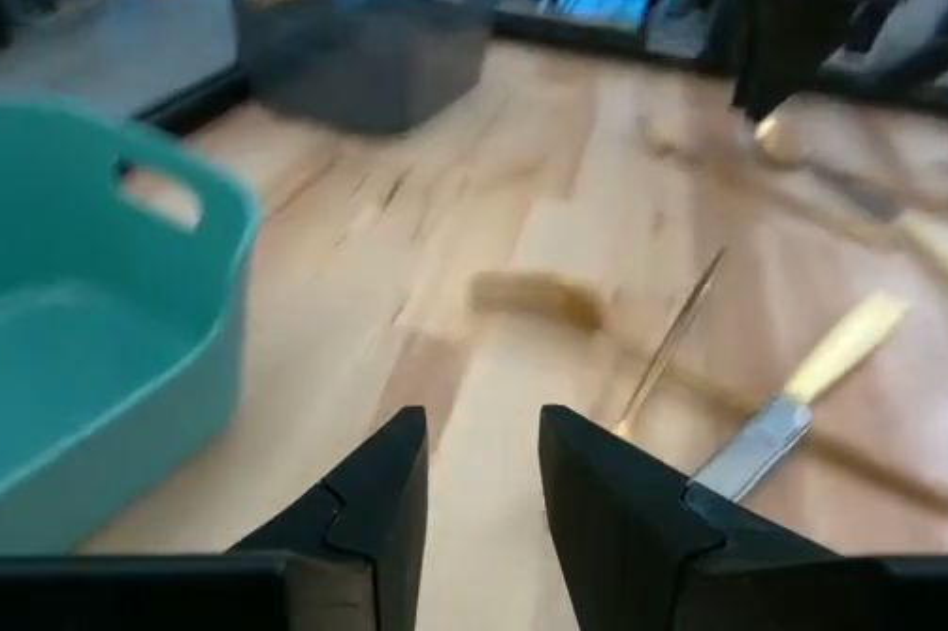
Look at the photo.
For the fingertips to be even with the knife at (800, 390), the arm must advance 4.6 inches.
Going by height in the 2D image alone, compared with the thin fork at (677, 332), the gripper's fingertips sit lower.
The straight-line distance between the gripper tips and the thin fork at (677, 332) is 7.7 inches.
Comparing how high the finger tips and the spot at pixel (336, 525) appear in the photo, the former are higher.
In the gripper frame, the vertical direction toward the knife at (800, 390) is down.
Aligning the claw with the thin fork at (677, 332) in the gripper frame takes 4.0 inches to the right and 1.6 inches down.
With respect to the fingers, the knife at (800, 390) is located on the right.
